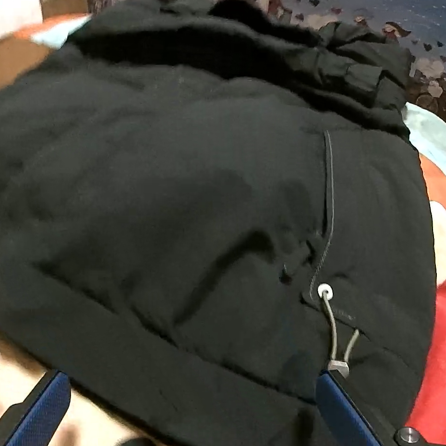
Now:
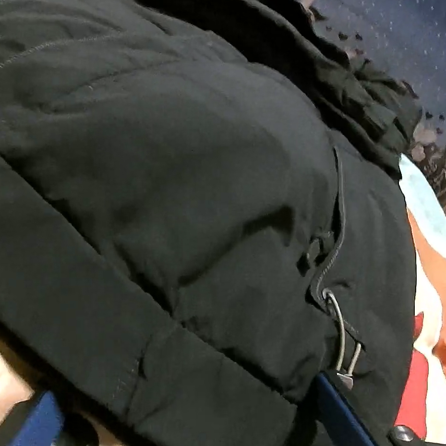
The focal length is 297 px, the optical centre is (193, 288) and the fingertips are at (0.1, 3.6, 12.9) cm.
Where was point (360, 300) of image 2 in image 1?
[363, 286]
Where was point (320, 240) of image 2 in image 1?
[308, 242]
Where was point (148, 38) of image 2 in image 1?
[121, 107]
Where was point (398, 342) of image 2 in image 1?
[412, 315]
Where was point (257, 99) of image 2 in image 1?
[223, 139]
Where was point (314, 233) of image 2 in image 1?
[302, 237]
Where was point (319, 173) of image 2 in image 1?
[289, 184]
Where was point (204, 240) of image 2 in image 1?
[188, 285]
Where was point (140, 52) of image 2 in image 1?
[116, 127]
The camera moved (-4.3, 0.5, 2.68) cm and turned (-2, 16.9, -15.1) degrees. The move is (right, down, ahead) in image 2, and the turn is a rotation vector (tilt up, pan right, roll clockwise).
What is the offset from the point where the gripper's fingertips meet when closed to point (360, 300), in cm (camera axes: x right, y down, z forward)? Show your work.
Same point in image 1: (363, 286)
Lens distortion: large, but it mostly cancels out here
With the camera's turn undone = (363, 286) rotated by (2, -16.9, 15.1) degrees = (258, 305)
Shift in x = 258 − 360 = -102 px
Pixels from centre = 258 − 193 = 65 px
Depth = (focal length × move right − pixels from centre × move ahead) / shift = (297 × (-4.3) − 65 × 2.68) / (-102) = (-1277.1 − 174.2) / (-102) = -1451.3 / (-102) = 14.2 cm
Right of the camera ≈ 9.0 cm
Down from the camera ≈ 0.7 cm
From the fingertips = (right, down, depth) − fingertips = (9.0, 0.7, 14.2) − (0.1, 3.6, 12.9) = (8.9, -2.9, 1.3) cm
Between the fingers? no
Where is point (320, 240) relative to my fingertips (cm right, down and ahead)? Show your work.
Same point in image 1: (308, 242)
Lens distortion: large, but it mostly cancels out here
With the camera's turn undone = (308, 242) rotated by (2, -16.9, 15.1) degrees = (225, 253)
Shift in x = 225 − 320 = -95 px
Pixels from centre = 225 − 193 = 32 px
Depth = (focal length × move right − pixels from centre × move ahead) / shift = (297 × (-4.3) − 32 × 2.68) / (-95) = (-1277.1 − 85.76) / (-95) = -1362.86 / (-95) = 14.3 cm
Right of the camera ≈ 6.7 cm
Down from the camera ≈ -2.5 cm
From the fingertips = (right, down, depth) − fingertips = (6.7, -2.5, 14.3) − (0.1, 3.6, 12.9) = (6.6, -6.1, 1.4) cm
Between the fingers? no
